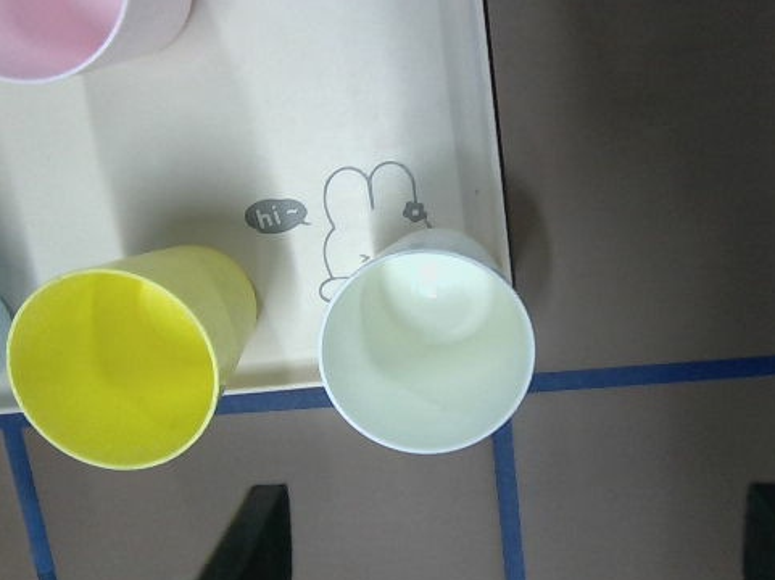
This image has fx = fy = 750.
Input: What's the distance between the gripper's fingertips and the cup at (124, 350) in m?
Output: 0.224 metres
